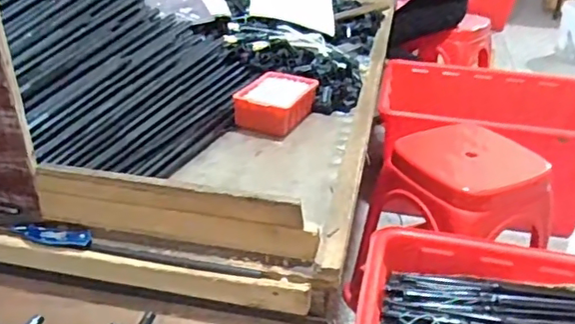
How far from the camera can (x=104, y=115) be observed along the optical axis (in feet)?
2.620

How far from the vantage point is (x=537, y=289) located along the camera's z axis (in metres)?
1.107

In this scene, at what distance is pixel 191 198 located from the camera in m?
0.624

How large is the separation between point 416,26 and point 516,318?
1381 millimetres

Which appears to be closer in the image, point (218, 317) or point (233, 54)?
point (218, 317)

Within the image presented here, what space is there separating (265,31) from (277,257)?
67.6cm

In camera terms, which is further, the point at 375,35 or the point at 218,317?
the point at 375,35

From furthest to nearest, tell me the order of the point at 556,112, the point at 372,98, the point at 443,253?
the point at 556,112
the point at 443,253
the point at 372,98

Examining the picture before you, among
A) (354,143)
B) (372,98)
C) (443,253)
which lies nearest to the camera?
(354,143)

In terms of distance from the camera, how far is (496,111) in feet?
6.093

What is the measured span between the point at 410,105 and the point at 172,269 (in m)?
1.434

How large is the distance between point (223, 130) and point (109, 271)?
352 millimetres

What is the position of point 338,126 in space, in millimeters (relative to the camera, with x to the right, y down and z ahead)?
(84, -58, 927)

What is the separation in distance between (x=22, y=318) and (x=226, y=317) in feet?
0.676

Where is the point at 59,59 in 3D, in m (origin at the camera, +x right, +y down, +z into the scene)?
(-0.340, -0.153, 0.841)

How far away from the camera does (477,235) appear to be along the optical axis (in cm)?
119.5

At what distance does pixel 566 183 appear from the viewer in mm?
1576

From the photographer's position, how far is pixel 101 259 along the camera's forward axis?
0.609 meters

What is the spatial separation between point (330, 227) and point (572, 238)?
1.391 metres

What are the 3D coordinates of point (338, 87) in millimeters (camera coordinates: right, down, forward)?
(93, -135, 1026)

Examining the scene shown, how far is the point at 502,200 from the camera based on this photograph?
1.253 m

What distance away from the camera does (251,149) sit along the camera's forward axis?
858 mm

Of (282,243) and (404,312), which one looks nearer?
(282,243)
